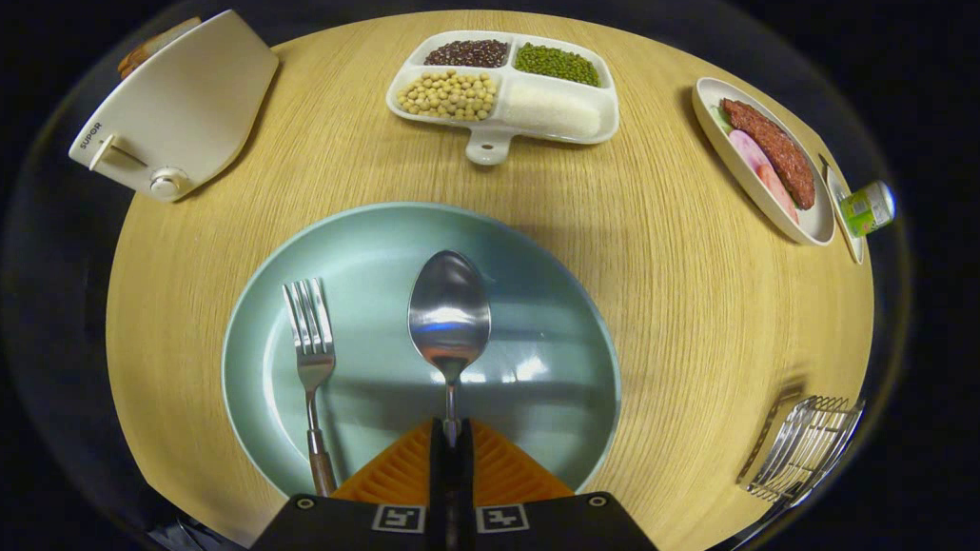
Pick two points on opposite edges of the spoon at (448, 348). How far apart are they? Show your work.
Actual size ~ 3.3 cm
Edges: (423, 357), (489, 335)
Size in pixels = sqrt((489 - 423)**2 + (357 - 335)**2) = 70 px
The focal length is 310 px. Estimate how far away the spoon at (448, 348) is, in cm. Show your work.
Distance from the camera = focal length * actual size / size in pixels = 310 * 3.3 / 70 = 14.6 cm
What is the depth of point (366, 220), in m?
0.148
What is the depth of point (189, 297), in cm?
18.9
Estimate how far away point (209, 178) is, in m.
0.192
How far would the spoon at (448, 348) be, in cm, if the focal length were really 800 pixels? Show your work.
Distance from the camera = focal length * actual size / size in pixels = 800 * 3.3 / 70 = 37.7 cm
